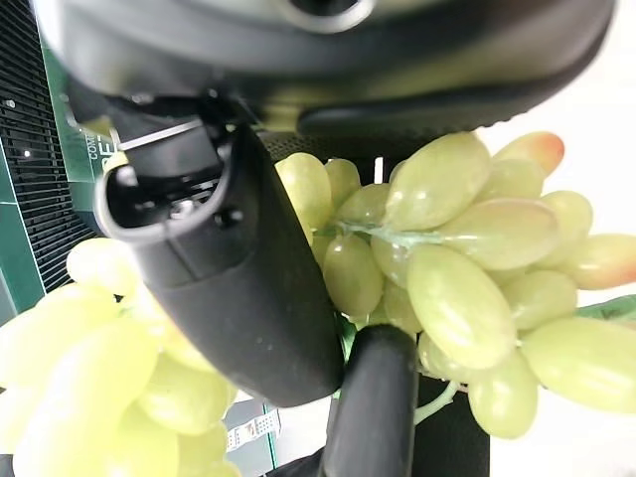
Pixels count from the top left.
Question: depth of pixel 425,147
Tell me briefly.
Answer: Pixel 425,147 has a depth from the camera of 79 mm.

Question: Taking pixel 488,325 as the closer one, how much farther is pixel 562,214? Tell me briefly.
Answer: Relative to pixel 488,325, pixel 562,214 is further back by 27 mm.

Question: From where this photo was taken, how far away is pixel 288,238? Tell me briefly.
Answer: From the lens, pixel 288,238 is about 68 mm away.

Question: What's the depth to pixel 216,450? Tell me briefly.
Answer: The distance between the lens and pixel 216,450 is 101 mm.

